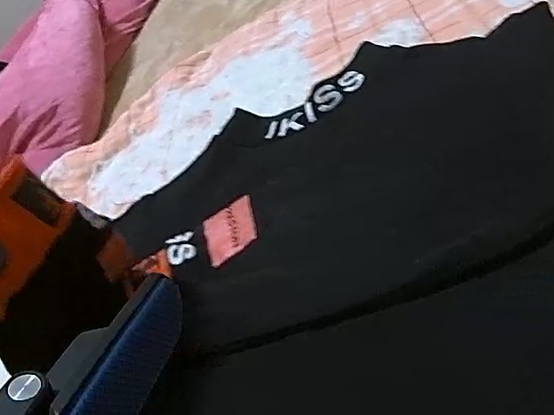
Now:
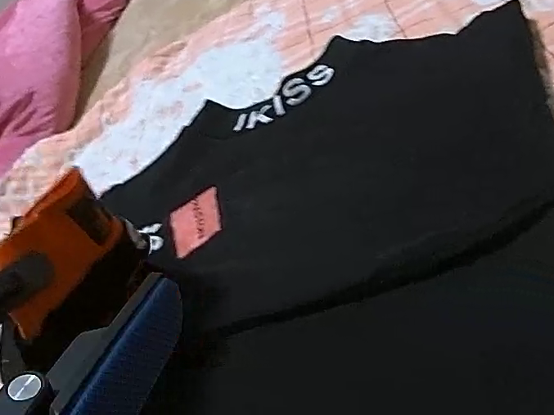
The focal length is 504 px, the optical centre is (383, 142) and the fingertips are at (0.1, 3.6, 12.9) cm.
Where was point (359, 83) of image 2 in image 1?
[388, 88]
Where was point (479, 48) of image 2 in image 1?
[508, 51]
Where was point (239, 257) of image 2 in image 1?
[272, 265]
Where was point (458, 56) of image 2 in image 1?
[488, 58]
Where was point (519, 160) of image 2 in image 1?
out of view
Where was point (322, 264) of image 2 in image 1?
[358, 270]
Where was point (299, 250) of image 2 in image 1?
[334, 256]
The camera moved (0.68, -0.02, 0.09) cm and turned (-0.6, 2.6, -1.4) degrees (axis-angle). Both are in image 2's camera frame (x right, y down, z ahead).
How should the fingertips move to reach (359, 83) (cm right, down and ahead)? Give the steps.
Match in image 1: (388, 88)
Lens distortion: small
Corrected for the turn = (388, 88) rotated by (0.6, -2.6, 1.4) degrees = (367, 82)
Shift in x = 367 - 359 = 8 px, too small to triangulate
Depth by eye: about 36.2 cm
Right of the camera = (x - centre x) * depth / focal length = (359 - 383) * 36.2 / 504 = -1.7 cm
Down from the camera = (y - centre y) * depth / focal length = (83 - 142) * 36.2 / 504 = -4.2 cm
Offset = (right, down, depth) - fingertips = (-1.7, -4.2, 36.2) - (0.1, 3.6, 12.9) = (-1.8, -7.8, 23.3) cm
Would the fingertips close on that exact spot? no
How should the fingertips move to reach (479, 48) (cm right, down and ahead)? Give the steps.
Match in image 1: (508, 51)
Lens distortion: small
Corrected for the turn = (508, 51) rotated by (0.6, -2.6, 1.4) degrees = (486, 49)
Shift in x = 486 - 479 = 7 px, too small to triangulate
Depth by eye: about 31.9 cm
Right of the camera: about 6.2 cm
Down from the camera: about -6.1 cm
Offset = (right, down, depth) - fingertips = (6.2, -6.1, 31.9) - (0.1, 3.6, 12.9) = (6.1, -9.7, 19.0) cm
Would the fingertips close on that exact spot? no
